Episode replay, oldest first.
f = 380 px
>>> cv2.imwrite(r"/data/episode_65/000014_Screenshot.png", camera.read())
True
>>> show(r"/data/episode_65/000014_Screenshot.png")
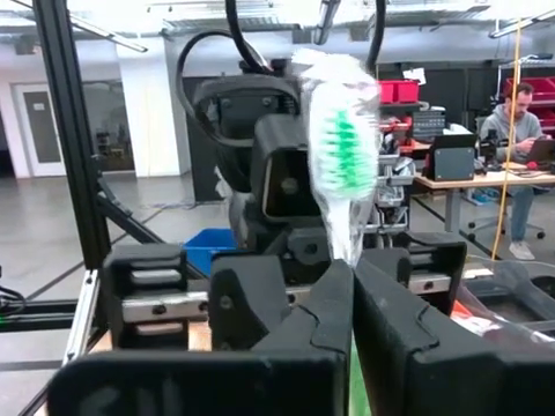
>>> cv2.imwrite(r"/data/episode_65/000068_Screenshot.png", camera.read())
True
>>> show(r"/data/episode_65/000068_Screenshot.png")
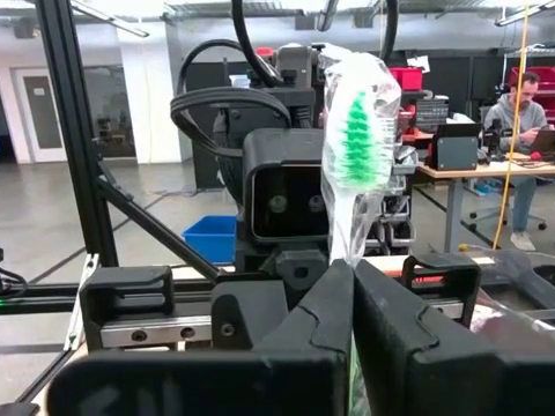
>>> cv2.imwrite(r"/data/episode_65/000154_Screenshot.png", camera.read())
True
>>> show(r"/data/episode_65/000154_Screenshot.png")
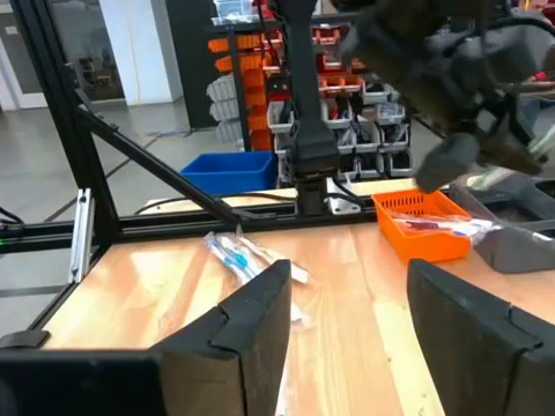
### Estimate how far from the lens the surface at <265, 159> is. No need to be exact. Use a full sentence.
Judging by eye, the surface at <265, 159> is 248 cm from the camera.

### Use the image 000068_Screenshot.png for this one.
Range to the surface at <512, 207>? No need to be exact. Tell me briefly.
The scene depth at the surface at <512, 207> is 284 cm.

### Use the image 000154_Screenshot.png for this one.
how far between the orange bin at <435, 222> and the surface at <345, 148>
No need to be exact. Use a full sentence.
As the crow flies, the orange bin at <435, 222> to the surface at <345, 148> is 181 cm.

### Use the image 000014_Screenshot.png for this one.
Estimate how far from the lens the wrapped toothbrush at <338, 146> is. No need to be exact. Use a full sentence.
The distance between the lens and the wrapped toothbrush at <338, 146> is 11 cm.

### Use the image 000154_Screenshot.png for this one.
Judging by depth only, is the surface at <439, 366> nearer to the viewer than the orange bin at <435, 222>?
Yes.

